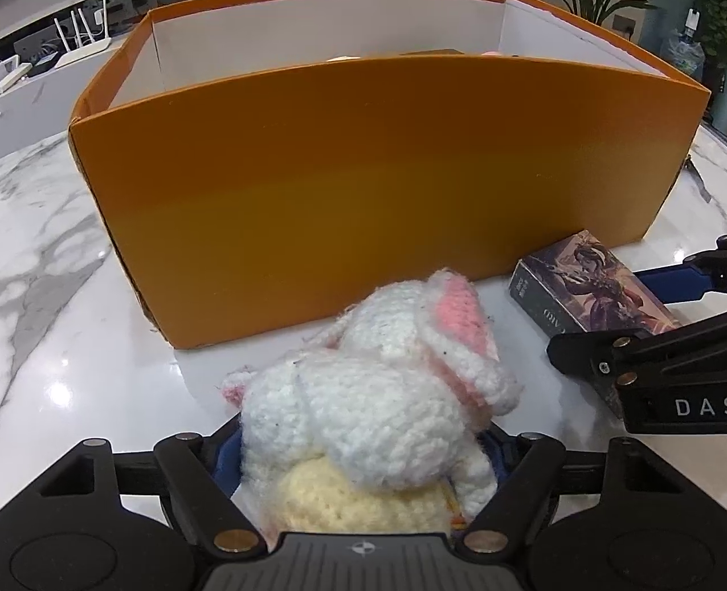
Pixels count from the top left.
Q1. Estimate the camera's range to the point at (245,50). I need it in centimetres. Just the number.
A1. 25.4

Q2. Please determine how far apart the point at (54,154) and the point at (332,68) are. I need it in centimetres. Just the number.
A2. 35.1

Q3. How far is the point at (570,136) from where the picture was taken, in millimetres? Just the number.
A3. 146

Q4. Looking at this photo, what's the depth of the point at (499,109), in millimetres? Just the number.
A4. 128

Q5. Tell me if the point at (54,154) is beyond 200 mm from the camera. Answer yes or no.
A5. Yes.

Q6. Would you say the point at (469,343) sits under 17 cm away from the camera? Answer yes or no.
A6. Yes.

